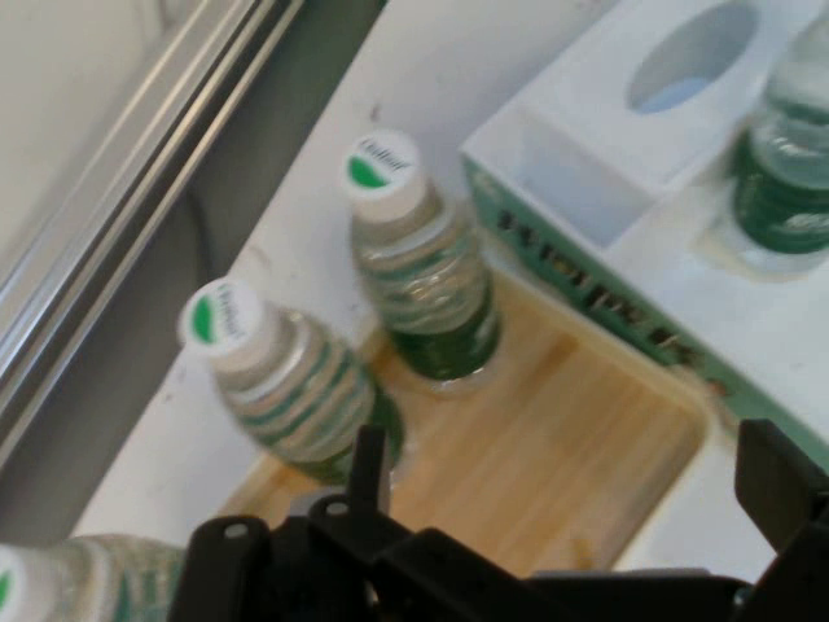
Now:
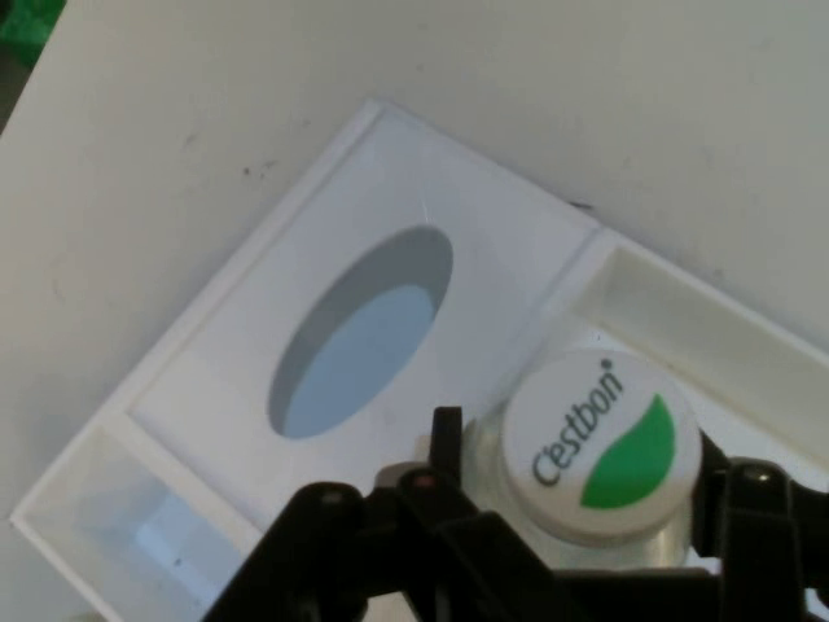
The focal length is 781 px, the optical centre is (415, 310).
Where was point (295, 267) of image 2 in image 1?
[646, 25]
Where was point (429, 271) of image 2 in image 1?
[728, 44]
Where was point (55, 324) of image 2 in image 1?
[437, 102]
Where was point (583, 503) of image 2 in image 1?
out of view
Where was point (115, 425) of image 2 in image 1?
[531, 103]
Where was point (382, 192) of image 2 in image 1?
out of view
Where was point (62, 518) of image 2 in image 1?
[489, 160]
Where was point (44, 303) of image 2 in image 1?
[430, 90]
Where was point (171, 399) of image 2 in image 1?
[565, 92]
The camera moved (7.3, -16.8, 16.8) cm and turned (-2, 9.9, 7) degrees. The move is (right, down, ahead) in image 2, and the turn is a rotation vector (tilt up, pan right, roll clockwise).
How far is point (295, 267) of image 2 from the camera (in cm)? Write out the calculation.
Same point in image 1: (646, 25)
Lens distortion: small
With the camera's turn undone = (646, 25) rotated by (2, -9.9, -7) degrees = (471, -14)
Parallax in y = -14 - 267 = -281 px
Pixels from centre = -14 - 310 = -324 px
Depth = (focal length · move down - pixels from centre · move ahead) / parallax = (781 · (-16.8) - (-324) · 16.8) / (-281) = (-13120.8 - (-5443.2)) / (-281) = -7677.6 / (-281) = 27.3 cm
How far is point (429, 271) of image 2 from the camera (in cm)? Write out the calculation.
Same point in image 1: (728, 44)
Lens distortion: small
With the camera's turn undone = (728, 44) rotated by (2, -9.9, -7) degrees = (549, 0)
Parallax in y = 0 - 271 = -271 px
Pixels from centre = 0 - 310 = -310 px
Depth = (focal length · move down - pixels from centre · move ahead) / parallax = (781 · (-16.8) - (-310) · 16.8) / (-271) = (-13120.8 - (-5208)) / (-271) = -7912.8 / (-271) = 29.2 cm
